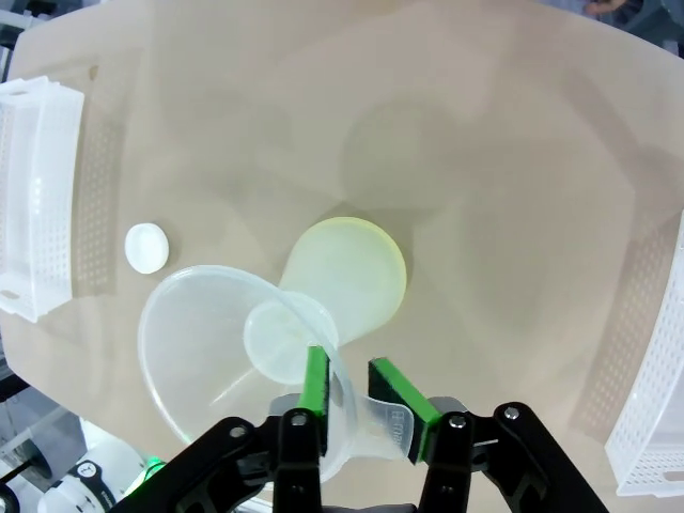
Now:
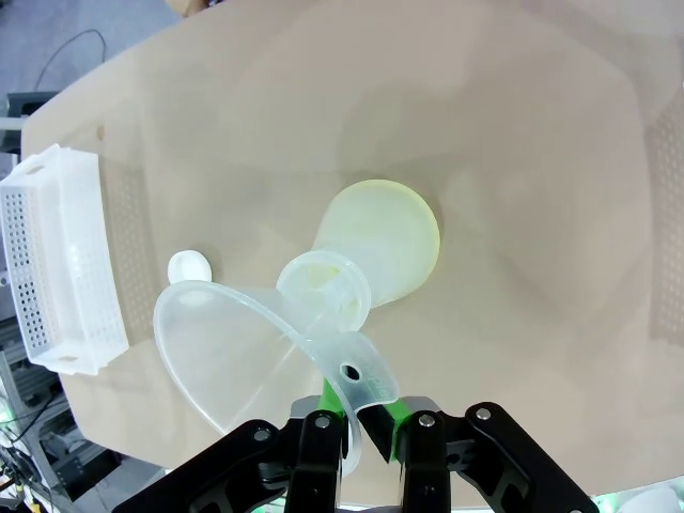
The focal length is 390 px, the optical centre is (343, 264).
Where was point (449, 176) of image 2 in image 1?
[428, 232]
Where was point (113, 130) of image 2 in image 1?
[107, 75]
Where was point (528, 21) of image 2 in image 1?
[557, 103]
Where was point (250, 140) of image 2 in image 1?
[242, 133]
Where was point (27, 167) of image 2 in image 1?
[11, 89]
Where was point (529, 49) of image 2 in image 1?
[548, 132]
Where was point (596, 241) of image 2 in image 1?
[548, 330]
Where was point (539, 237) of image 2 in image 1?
[495, 312]
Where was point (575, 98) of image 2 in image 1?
[574, 193]
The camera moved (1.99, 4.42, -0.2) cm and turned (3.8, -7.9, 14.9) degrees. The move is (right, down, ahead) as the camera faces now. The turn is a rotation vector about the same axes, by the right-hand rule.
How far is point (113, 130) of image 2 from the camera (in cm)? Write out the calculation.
Match in image 1: (107, 75)
Lens distortion: too large to triangulate
Depth by eye ≈ 41.6 cm
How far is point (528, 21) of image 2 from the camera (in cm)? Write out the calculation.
Match in image 1: (557, 103)
Lens distortion: too large to triangulate
Depth by eye ≈ 26.8 cm
